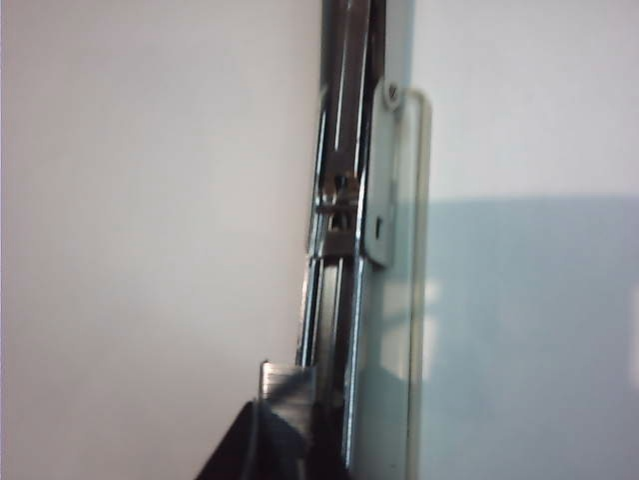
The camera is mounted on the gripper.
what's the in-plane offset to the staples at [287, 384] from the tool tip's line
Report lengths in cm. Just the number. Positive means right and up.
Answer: [+0.1, +0.6]
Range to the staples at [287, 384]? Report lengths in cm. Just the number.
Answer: 9.5
